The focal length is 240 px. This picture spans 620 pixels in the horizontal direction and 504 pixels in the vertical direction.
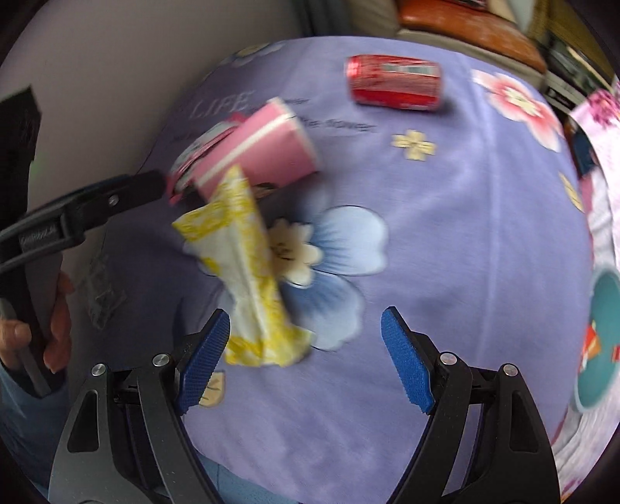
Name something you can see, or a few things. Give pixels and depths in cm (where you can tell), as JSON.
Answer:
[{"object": "yellow wrapper", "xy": [244, 271], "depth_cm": 15.6}, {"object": "teal trash bin", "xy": [599, 341]}, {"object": "cup", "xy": [264, 147], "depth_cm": 15.0}]

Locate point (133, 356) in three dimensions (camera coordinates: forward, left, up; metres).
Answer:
(0.193, 0.190, -0.117)

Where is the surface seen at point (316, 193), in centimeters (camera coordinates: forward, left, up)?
(19.9, -0.9, 4.8)

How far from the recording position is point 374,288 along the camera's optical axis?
0.544 ft

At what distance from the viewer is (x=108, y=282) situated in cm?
22.3

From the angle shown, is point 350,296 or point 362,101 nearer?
point 350,296

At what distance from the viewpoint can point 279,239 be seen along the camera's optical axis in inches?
7.65

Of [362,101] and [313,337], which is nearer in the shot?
[313,337]

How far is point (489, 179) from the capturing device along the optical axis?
0.165m

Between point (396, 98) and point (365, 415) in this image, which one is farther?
point (396, 98)

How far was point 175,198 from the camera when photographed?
0.685 feet

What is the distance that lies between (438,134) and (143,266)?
34.1cm

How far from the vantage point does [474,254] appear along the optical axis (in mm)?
154

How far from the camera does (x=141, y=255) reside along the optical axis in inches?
8.90

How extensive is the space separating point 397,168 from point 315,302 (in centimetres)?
13.3

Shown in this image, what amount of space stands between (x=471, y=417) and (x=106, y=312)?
0.392 metres

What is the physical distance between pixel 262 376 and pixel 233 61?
1.582 ft

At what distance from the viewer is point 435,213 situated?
6.72 inches
